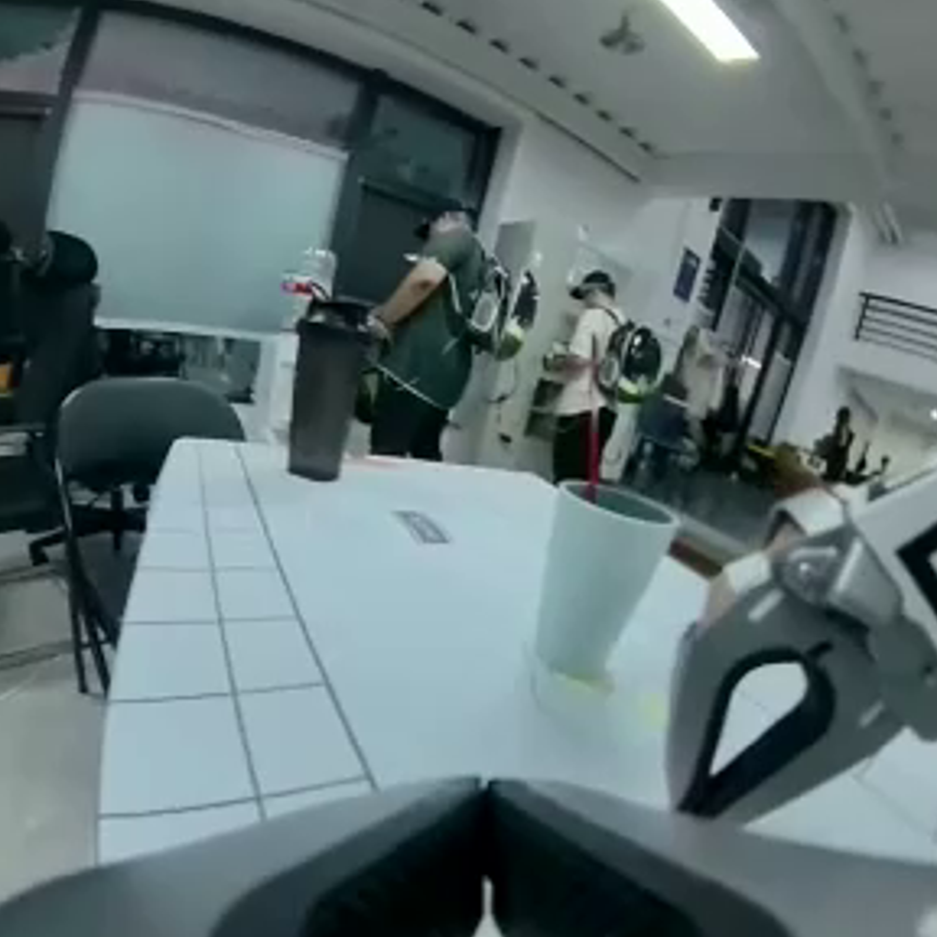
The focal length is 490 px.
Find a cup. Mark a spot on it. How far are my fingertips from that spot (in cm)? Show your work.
Where the fingertips would meet: pixel (508, 763), depth: about 11.0 cm
Cup: pixel (603, 580), depth: about 31.4 cm
Ahead = object depth - fingertip depth = 31.4 - 11.0 = 20.4 cm
Right of the fingertips: about 7.6 cm
Down from the fingertips: about -2.5 cm
Total distance = sqrt(ahead^2 + right^2 + down^2) = sqrt(20.4^2 + 7.6^2 + (-2.5)^2) = 21.9 cm
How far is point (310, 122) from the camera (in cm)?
234.9
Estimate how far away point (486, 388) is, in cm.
307.5
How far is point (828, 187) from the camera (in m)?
2.308
